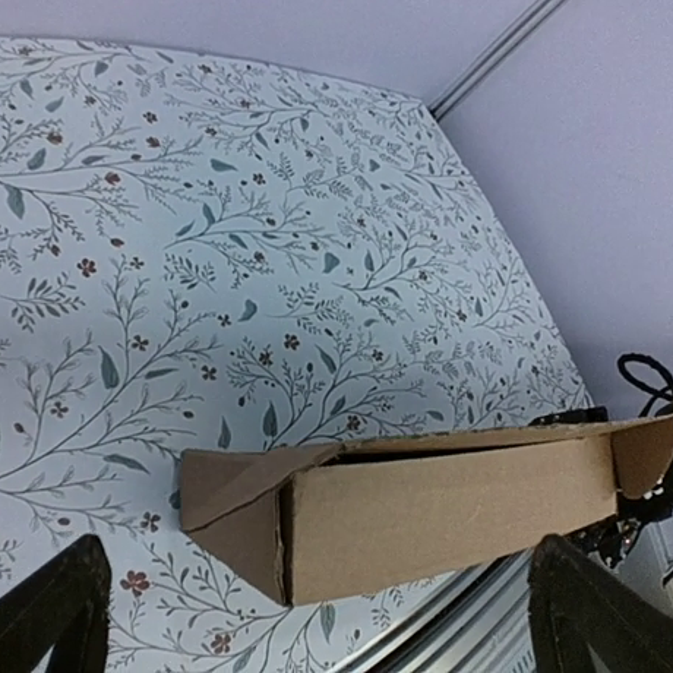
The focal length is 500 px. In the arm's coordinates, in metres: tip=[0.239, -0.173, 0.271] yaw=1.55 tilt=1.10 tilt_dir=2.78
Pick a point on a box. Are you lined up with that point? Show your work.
Box: pixel (318, 523)
Where the gripper would land if it went straight down: (99, 572)
Offset right in the picture ≈ 0.050 m
Offset up in the picture ≈ 0.025 m
Picture right, in the arm's axes = (cos(yaw), sin(yaw)) = (cos(1.55), sin(1.55)) = (0.021, 1.000)
Picture up, in the arm's axes = (-sin(yaw), cos(yaw)) = (-1.000, 0.021)
Move = offset right × picture right + offset up × picture up = 0.050 × (0.021, 1.000) + 0.025 × (-1.000, 0.021) = (-0.024, 0.051) m
Goal = tip + move = (0.239, -0.173) + (-0.024, 0.051) = (0.215, -0.122) m
Length of the move = √((-0.024)² + 0.051²) = 0.056 m
Lined up (within 0.02 m)? 0.056 ≥ 0.02, so no
